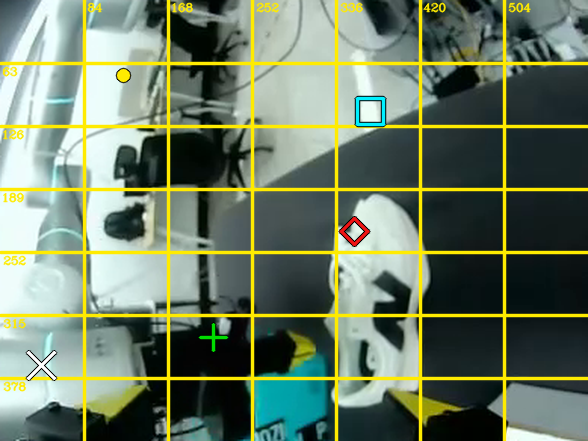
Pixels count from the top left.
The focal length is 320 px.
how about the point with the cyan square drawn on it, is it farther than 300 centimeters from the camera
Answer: no
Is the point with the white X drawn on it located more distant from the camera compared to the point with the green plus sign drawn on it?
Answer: no
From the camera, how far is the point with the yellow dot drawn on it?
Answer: about 315.8 centimeters
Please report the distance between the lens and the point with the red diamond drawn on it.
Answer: about 44.7 centimeters
